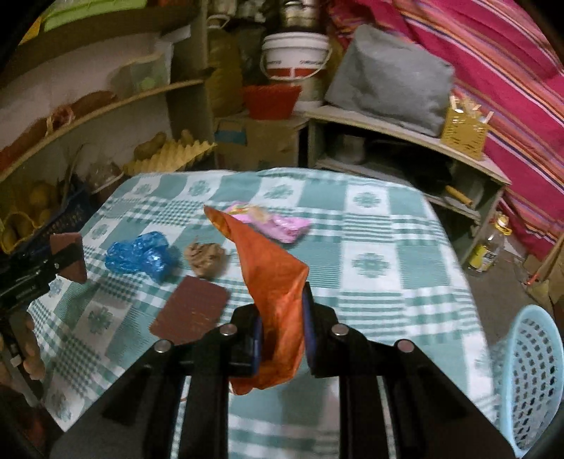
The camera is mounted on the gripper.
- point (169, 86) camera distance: 19.5 inches
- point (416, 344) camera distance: 6.9 inches
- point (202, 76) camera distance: 23.0 inches
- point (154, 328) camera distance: 7.3 inches
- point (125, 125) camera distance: 23.9 inches
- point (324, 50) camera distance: 26.5 inches
